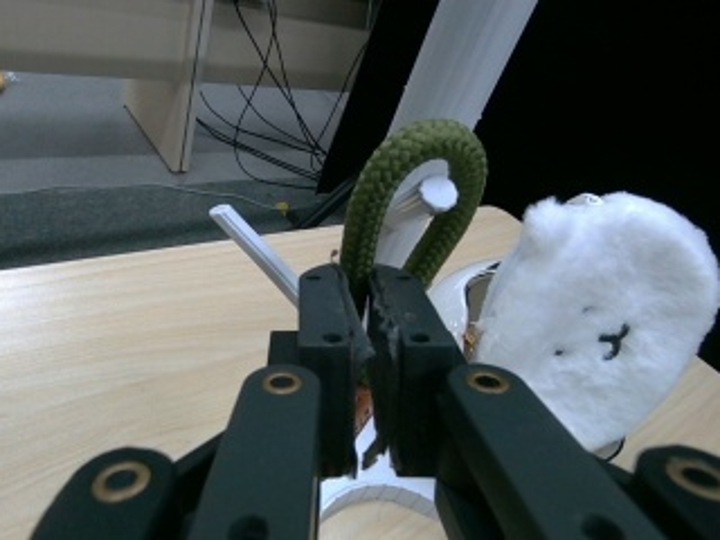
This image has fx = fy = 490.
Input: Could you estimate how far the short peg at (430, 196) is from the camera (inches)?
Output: 4.4 inches
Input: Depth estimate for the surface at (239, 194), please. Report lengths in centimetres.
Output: 161.2 centimetres
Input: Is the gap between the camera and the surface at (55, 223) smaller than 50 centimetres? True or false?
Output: false
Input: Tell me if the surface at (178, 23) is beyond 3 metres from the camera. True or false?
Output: false
